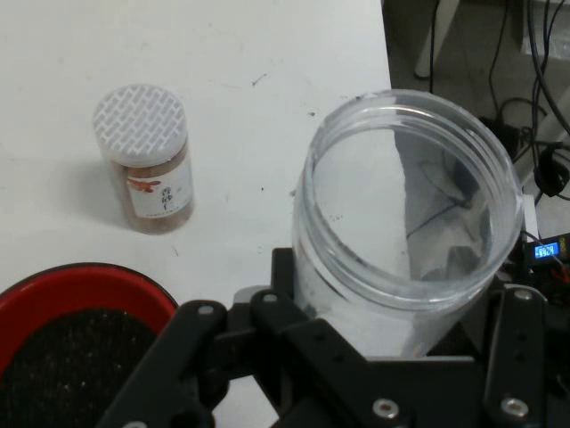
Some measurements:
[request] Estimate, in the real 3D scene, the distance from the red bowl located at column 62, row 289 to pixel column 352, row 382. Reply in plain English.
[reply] That's roughly 0.336 m.
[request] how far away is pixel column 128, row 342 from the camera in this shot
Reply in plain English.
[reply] 0.398 m.
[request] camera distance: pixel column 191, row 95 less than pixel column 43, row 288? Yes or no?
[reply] No
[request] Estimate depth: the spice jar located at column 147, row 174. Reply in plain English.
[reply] 0.389 m or so.
